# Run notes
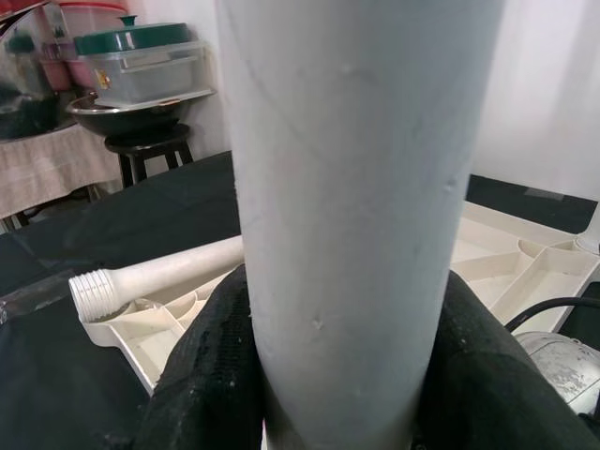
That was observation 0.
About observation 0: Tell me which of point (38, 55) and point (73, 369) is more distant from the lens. Point (38, 55)
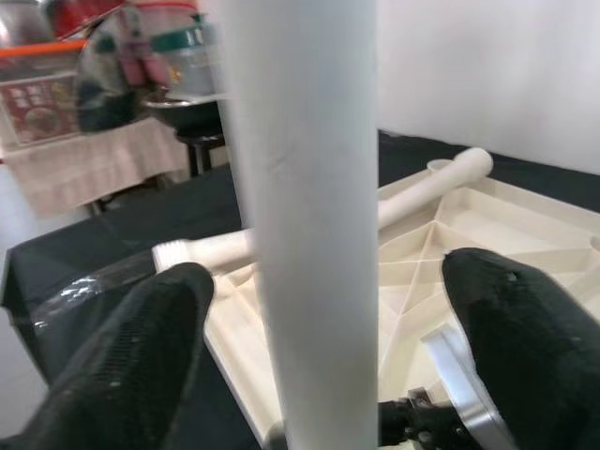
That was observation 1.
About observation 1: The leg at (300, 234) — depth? About 7.9 cm
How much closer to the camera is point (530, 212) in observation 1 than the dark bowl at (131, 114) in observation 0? 42.2 cm
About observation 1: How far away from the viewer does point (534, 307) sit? About 6.7 cm
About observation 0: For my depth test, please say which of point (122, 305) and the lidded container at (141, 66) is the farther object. The lidded container at (141, 66)
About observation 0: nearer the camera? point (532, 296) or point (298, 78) Point (298, 78)
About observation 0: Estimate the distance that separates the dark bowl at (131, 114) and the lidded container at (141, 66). About 11.6 cm
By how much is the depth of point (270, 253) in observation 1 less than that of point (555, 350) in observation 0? 13.0 cm
